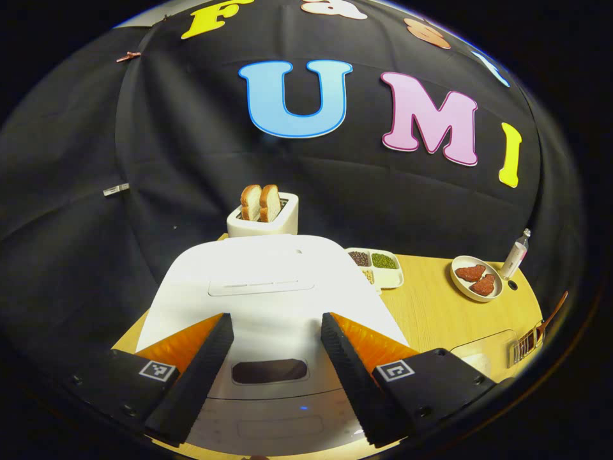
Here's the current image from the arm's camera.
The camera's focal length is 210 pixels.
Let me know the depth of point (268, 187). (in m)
It's roughly 0.441 meters from the lens.

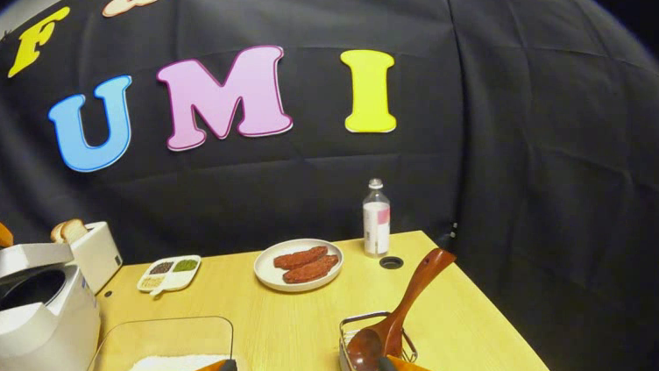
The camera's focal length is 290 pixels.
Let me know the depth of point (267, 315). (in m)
It's roughly 0.456 meters from the lens.

